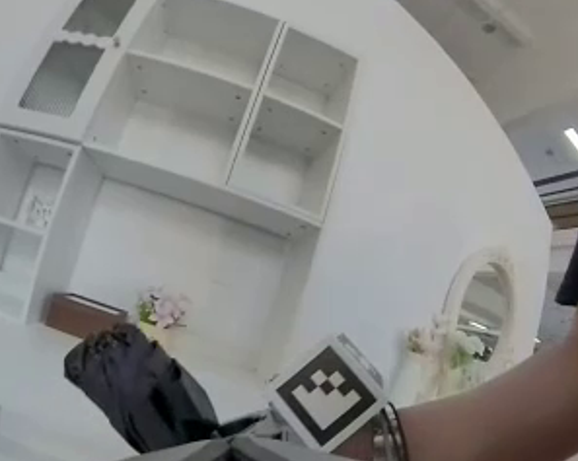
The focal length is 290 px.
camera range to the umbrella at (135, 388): 19.3 centimeters
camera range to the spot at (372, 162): 124.9 centimeters
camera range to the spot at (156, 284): 88.7 centimeters
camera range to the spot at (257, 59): 110.9 centimeters
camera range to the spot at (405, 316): 119.5 centimeters
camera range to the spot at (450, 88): 153.8 centimeters
